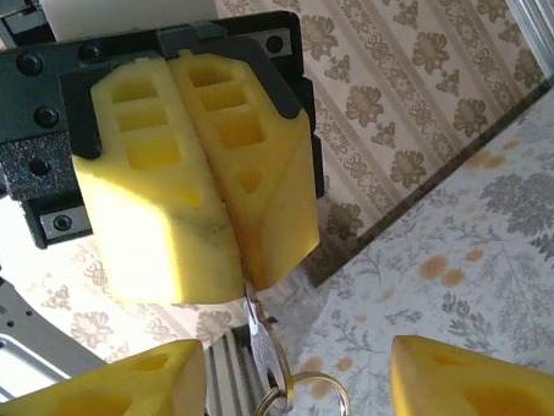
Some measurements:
(1) Tell me the distance between the camera and the spot at pixel (9, 366).
Solution: Roughly 15.9 in.
(2) which is nearer, the spot at pixel (307, 236) or the spot at pixel (363, 414)
Solution: Should be the spot at pixel (307, 236).
(3) How far do you reckon the spot at pixel (385, 53) is from the spot at pixel (87, 143)?
Solution: 28.6 in or so.
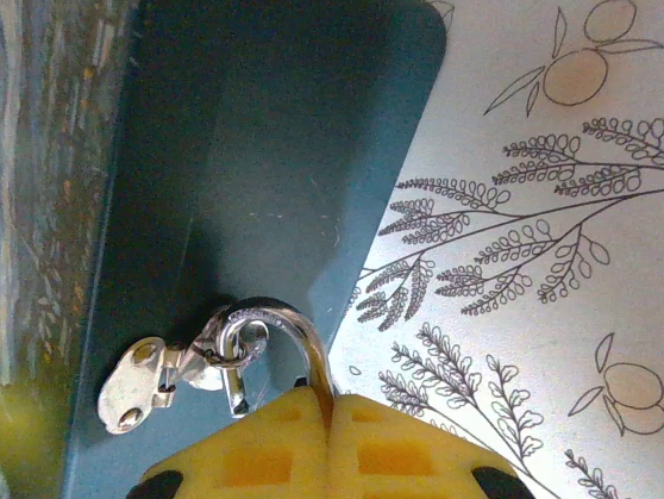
(4) Tell me the distance between the camera and the padlock at pixel (294, 328).
Solution: Roughly 3.6 in.
(5) which is nearer, the spot at pixel (154, 162) or the spot at pixel (530, 250)
Solution: Should be the spot at pixel (154, 162).
(6) How far do you reckon the padlock at pixel (294, 328) is from the hasp at pixel (139, 391)?
Solution: 1.3 in or so.
